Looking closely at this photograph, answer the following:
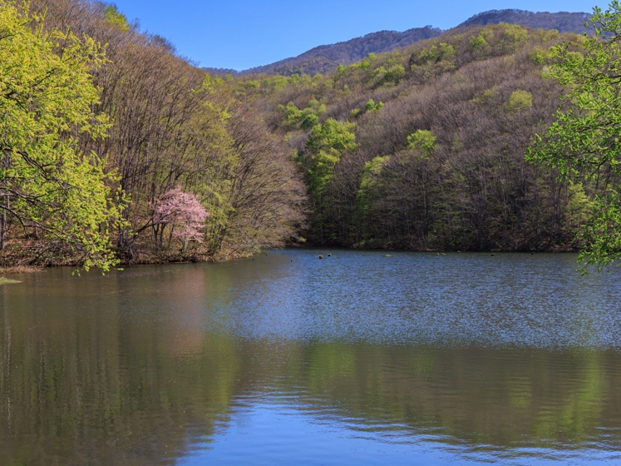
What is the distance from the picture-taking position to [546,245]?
213ft

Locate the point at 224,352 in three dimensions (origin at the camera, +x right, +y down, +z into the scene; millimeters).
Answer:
(-2170, 3011, 16924)

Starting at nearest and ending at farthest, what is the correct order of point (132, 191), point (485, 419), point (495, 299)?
point (485, 419)
point (495, 299)
point (132, 191)

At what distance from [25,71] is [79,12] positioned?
116 ft

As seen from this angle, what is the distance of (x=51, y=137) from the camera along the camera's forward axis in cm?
1433

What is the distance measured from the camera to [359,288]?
32.7m

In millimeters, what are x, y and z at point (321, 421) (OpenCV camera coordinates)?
(176, 3024, 10659)

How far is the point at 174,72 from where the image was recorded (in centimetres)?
4934

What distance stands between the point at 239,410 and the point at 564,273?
31358 mm

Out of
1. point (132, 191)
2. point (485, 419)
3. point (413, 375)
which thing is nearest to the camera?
point (485, 419)

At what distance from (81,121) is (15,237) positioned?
28.5m

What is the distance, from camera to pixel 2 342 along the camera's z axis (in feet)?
58.1

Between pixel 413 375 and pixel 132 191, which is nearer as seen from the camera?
pixel 413 375

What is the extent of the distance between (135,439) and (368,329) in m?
11.5

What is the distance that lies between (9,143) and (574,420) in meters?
11.6

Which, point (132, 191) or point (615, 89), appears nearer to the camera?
point (615, 89)

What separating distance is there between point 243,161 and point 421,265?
1737 cm

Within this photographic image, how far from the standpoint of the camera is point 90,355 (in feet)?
53.2

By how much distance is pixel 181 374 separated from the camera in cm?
1429

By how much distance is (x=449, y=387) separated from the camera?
42.8 ft

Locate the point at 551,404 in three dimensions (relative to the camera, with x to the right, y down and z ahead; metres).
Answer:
(4.29, 3.05, 11.57)

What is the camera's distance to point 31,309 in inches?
943

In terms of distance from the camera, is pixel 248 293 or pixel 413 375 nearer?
pixel 413 375
